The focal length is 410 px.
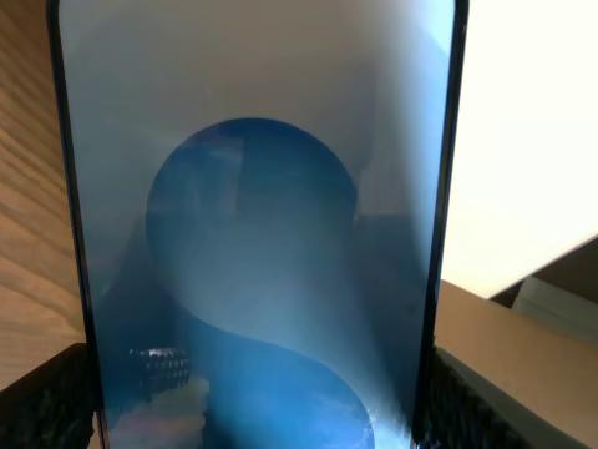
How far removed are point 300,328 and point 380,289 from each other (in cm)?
1.9

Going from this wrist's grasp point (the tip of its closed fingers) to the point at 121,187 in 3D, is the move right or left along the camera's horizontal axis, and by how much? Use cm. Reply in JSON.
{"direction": "left", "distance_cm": 2.5}

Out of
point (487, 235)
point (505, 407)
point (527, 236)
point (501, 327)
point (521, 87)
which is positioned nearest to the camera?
point (505, 407)

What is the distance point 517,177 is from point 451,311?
47.3 cm

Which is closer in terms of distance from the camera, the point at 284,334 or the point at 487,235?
the point at 284,334

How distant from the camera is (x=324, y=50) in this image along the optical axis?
73mm

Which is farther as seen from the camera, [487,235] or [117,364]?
[487,235]

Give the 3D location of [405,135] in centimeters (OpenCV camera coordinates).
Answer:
(2.0, -1.7, 7.9)

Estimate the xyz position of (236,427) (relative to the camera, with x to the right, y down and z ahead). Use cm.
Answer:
(-1.4, 4.6, 9.0)

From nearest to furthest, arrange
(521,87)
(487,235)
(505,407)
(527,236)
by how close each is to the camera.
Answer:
(505,407), (521,87), (527,236), (487,235)

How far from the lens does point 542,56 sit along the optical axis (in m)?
0.326

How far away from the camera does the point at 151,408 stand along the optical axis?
0.088 meters

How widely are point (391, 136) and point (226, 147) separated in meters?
0.032

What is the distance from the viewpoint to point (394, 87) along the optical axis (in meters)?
0.077

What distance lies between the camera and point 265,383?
88mm

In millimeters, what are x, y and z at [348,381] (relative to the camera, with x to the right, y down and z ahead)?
(11, 34, 90)

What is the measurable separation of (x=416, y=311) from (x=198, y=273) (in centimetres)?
4.7

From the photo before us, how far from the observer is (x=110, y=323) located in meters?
0.083

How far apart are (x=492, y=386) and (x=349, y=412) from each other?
3.1 cm

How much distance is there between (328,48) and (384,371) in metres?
0.067

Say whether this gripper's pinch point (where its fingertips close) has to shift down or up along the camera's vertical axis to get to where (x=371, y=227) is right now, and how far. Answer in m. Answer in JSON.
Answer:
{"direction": "up", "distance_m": 0.033}

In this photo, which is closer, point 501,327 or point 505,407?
point 505,407

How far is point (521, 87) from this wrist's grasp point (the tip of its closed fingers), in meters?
0.365

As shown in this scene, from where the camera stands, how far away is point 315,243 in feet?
0.271

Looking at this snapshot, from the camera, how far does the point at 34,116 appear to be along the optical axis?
0.615 feet

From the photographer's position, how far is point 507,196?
1.708 ft

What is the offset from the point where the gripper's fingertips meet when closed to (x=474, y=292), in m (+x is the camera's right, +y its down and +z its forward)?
(0.376, 0.110, 0.793)
